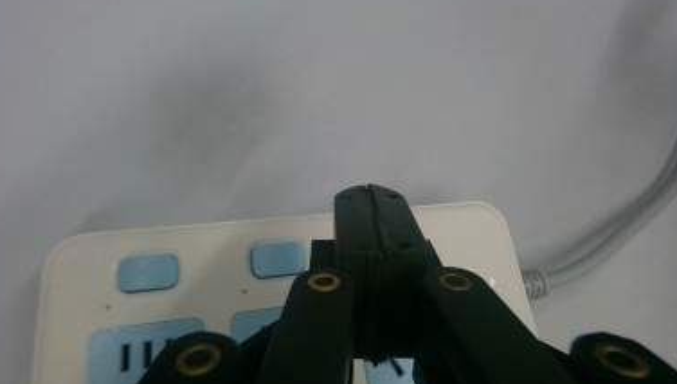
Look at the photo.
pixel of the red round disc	red round disc not visible
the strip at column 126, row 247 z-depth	0.130m
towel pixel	no towel in view
